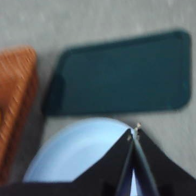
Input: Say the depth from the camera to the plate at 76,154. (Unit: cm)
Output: Roughly 37.4 centimeters.
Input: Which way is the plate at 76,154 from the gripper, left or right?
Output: For the plate at 76,154, it's left.
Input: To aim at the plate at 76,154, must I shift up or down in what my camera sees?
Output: Needs to go down.
